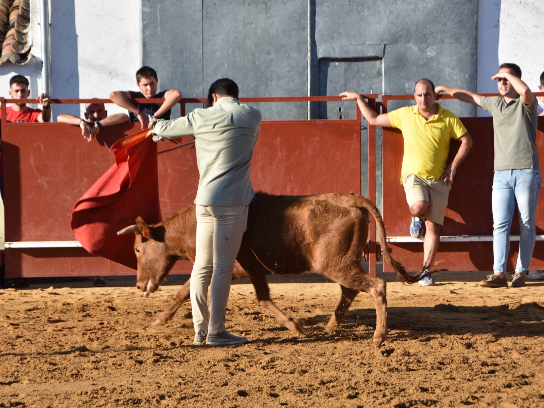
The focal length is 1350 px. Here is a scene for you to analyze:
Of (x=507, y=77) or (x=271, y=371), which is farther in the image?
(x=507, y=77)

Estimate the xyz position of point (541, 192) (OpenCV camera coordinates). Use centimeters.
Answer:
(309, -13, 1549)

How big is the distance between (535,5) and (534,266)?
6.62m

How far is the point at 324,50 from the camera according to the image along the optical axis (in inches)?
836

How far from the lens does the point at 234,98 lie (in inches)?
395

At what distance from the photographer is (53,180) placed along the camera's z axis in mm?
15408

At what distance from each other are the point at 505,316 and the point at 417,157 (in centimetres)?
286

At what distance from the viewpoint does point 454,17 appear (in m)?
21.1

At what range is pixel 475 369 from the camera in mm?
8805

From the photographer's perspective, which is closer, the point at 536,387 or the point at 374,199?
the point at 536,387

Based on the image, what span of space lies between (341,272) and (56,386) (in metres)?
3.02

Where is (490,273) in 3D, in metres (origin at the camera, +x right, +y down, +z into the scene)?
(2.81, 0.89, 17.38)

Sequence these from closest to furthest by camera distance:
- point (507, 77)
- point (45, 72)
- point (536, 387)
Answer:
point (536, 387), point (507, 77), point (45, 72)

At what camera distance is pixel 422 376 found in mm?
8545

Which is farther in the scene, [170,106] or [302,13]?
[302,13]

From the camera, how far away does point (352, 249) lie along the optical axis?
10.6 metres

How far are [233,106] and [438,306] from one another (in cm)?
394

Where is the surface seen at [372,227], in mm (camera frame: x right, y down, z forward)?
(1169, 273, 15695)

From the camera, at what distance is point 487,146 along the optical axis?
15.3 m

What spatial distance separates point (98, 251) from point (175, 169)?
10.0 feet

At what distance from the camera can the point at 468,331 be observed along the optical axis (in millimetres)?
10963

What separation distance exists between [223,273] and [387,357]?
1402 mm

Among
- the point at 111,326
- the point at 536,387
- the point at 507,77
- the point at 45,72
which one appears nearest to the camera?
the point at 536,387
